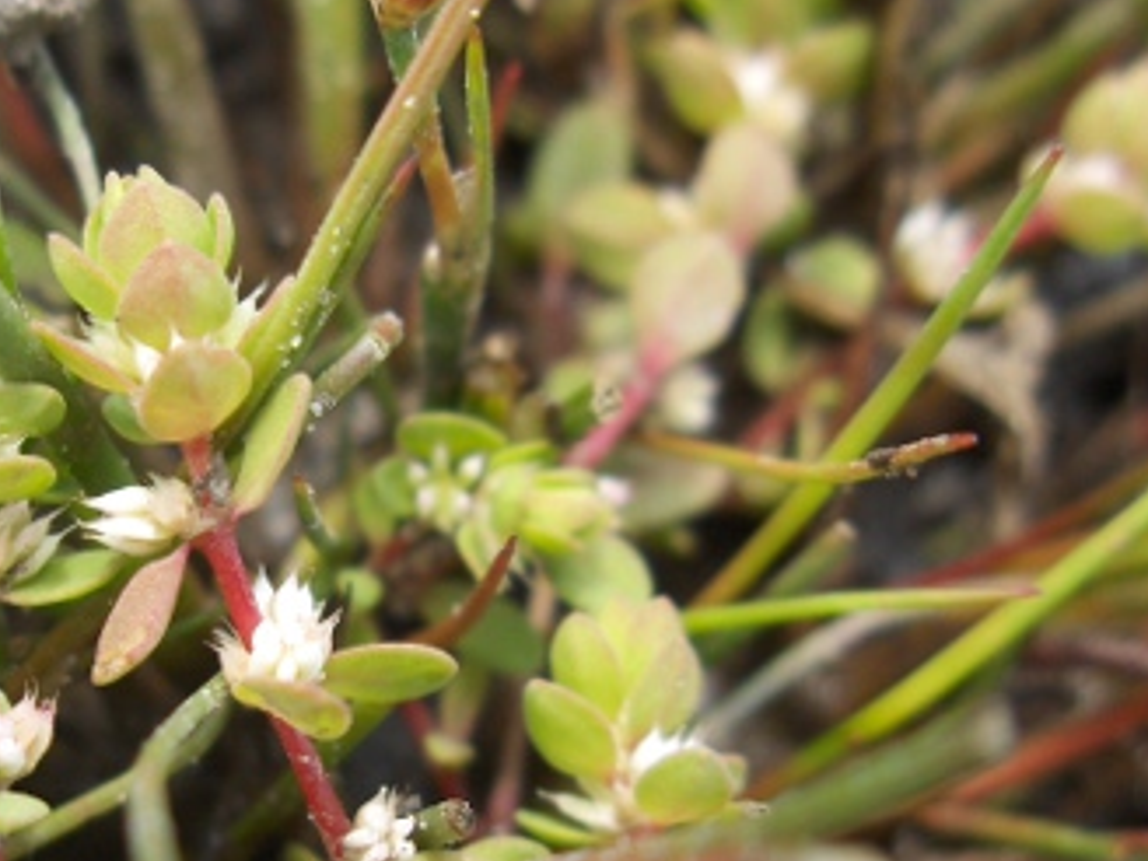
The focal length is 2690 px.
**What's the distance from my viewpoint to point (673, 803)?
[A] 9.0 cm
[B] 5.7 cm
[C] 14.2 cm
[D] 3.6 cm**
A

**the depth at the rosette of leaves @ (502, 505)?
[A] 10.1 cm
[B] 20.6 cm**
A

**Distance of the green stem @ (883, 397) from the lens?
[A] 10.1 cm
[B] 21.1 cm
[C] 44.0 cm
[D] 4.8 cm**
A

